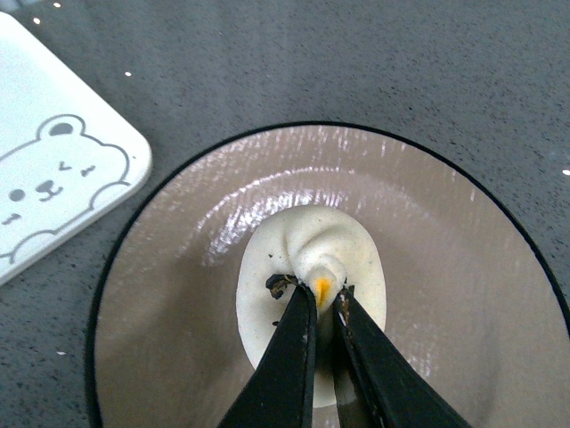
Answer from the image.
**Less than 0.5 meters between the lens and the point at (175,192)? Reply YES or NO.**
YES

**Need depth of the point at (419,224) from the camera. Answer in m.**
0.208 meters

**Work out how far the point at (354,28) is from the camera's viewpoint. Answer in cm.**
35.5 centimeters

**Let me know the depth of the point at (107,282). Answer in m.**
0.167 meters

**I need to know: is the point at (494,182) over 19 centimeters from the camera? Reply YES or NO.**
YES

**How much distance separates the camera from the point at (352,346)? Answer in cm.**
7.4 centimeters

